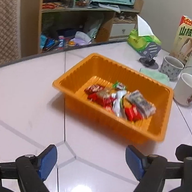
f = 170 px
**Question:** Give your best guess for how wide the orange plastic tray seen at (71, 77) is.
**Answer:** About 27.8 cm.

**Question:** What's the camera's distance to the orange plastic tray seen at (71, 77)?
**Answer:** Looks like 43.0 cm.

